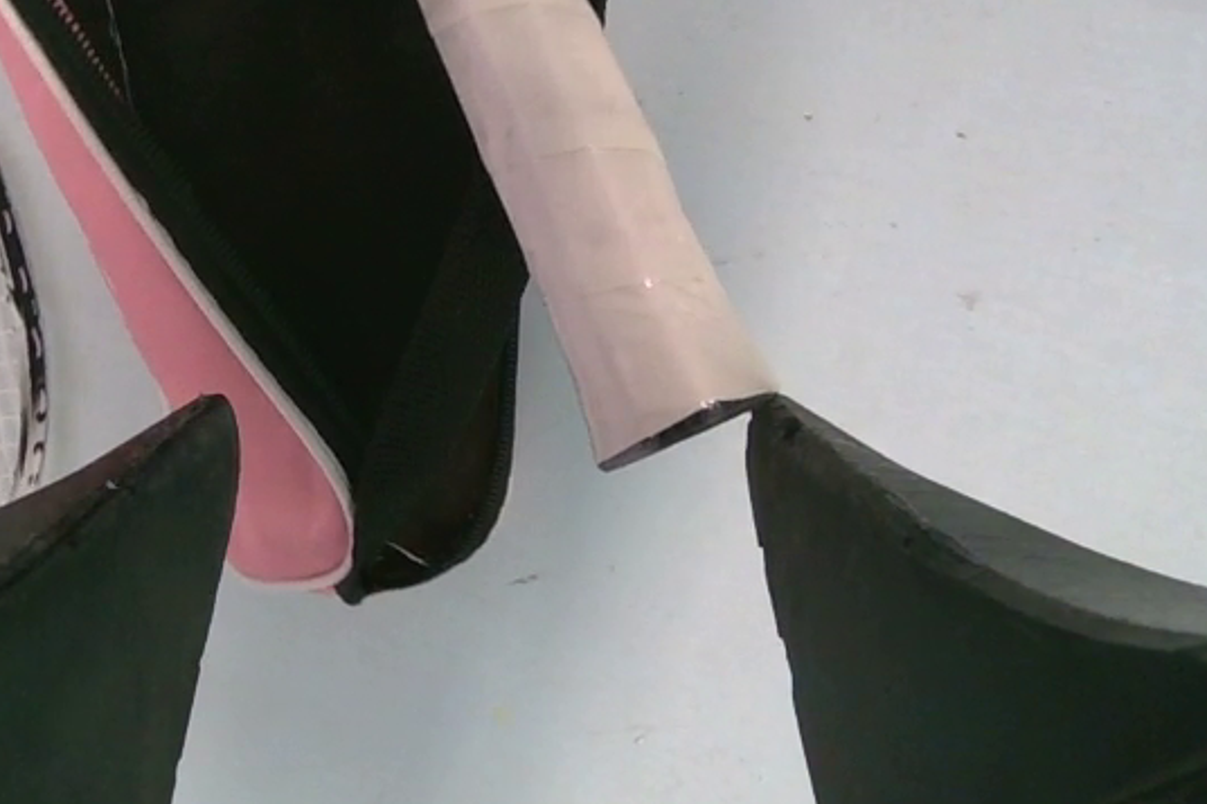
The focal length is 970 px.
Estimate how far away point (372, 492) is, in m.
0.22
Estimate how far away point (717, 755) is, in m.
0.25
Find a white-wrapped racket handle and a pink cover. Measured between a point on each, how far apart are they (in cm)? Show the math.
White-wrapped racket handle: at (660, 352), depth ≈ 13.5 cm
Pink cover: at (289, 550), depth ≈ 24.4 cm
Offset across the image ≈ 9.4 cm
Depth offset = 24.4 - 13.5 = 10.9 cm
Straight-line distance = sqrt(offset across the image^2 + depth offset^2) = sqrt(9.4^2 + 10.9^2) = 14.4 cm
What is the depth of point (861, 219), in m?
0.22
